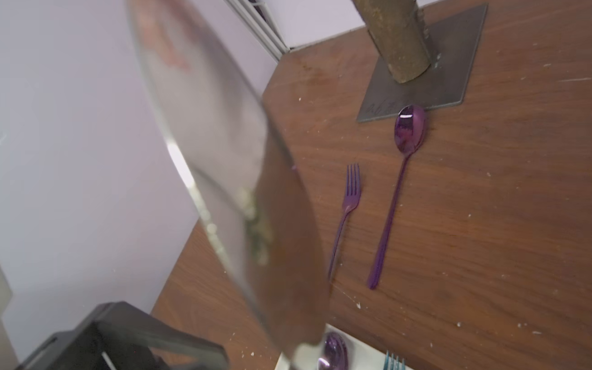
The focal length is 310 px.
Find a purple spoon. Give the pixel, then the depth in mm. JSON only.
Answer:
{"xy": [336, 362], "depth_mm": 278}

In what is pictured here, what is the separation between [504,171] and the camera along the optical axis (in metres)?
0.28

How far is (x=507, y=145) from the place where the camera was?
0.29 meters

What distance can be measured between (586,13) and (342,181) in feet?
0.89

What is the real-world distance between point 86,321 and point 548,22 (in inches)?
18.26

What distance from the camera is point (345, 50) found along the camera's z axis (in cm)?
56.6

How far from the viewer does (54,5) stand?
1.788 feet

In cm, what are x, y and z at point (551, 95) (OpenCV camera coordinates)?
(22.6, -7.2, 29.1)

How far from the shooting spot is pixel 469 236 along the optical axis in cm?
27.4

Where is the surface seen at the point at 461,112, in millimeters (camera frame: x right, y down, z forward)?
(176, -69, 344)

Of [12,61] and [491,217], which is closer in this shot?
[491,217]

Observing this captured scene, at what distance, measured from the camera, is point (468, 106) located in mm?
342

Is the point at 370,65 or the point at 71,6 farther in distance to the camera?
the point at 71,6

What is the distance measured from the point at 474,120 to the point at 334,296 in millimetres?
225

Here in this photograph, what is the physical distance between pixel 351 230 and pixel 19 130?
0.58m

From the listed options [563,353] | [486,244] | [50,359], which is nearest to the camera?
[50,359]

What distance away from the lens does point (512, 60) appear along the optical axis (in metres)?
0.33

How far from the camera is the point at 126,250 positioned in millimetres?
621
